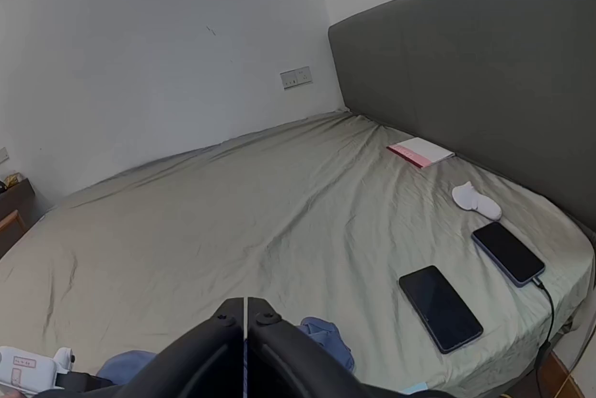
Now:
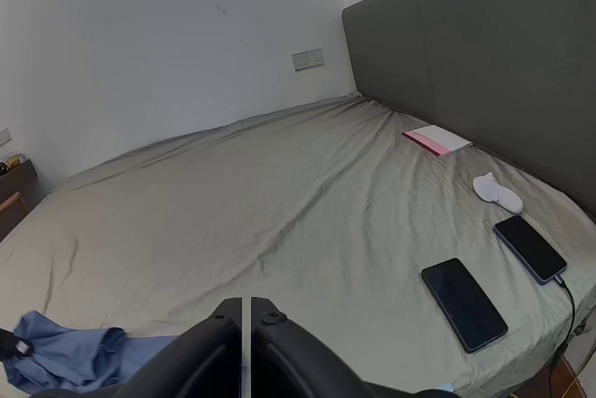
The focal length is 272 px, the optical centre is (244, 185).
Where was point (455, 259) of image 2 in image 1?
[432, 266]
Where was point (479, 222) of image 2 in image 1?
[457, 229]
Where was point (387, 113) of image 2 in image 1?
[373, 127]
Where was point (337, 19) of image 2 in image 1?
[323, 37]
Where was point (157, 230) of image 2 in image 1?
[153, 247]
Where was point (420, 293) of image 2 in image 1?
[397, 299]
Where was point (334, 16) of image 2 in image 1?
[321, 34]
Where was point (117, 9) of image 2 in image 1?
[111, 32]
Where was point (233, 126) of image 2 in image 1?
[225, 145]
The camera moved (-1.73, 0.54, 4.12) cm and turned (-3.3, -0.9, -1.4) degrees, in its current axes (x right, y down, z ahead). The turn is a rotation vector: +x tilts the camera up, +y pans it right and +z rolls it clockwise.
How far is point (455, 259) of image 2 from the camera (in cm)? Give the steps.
Match in image 1: (432, 266)
Lens distortion: too large to triangulate
Depth by eye ~ 35.4 cm
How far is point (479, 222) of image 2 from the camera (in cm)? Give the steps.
Match in image 1: (457, 229)
Lens distortion: too large to triangulate
Depth by eye ~ 39.4 cm
